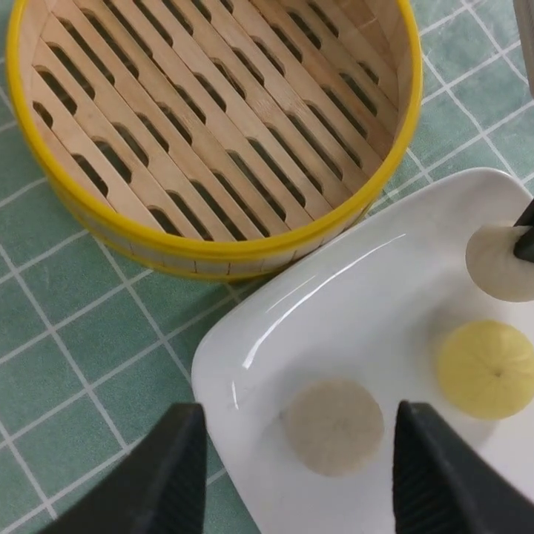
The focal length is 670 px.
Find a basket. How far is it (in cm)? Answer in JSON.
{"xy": [217, 112], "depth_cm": 39.2}
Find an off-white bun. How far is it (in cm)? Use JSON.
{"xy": [518, 280], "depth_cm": 36.7}
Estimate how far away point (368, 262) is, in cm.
39.7
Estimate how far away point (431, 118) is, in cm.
43.3
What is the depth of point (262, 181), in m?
0.384
